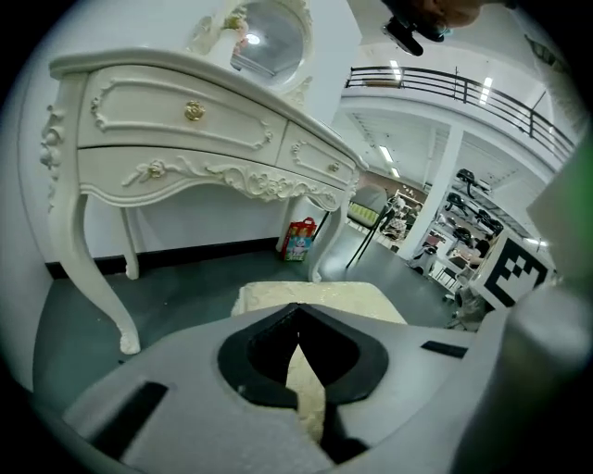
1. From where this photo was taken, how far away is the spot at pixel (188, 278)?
The spot at pixel (188, 278) appears at a camera distance of 0.609 metres.
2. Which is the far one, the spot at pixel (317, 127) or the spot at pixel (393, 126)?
As for the spot at pixel (317, 127) and the spot at pixel (393, 126), the farther away is the spot at pixel (393, 126).
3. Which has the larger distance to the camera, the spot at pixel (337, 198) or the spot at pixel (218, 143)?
In this photo, of the spot at pixel (337, 198) and the spot at pixel (218, 143), the more distant one is the spot at pixel (337, 198).
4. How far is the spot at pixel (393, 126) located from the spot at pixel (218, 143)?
The Euclidean distance from the spot at pixel (393, 126) to the spot at pixel (218, 143) measures 4.151 metres.
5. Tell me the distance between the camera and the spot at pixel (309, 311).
Measured from the camera, the spot at pixel (309, 311) is 0.091 metres away.
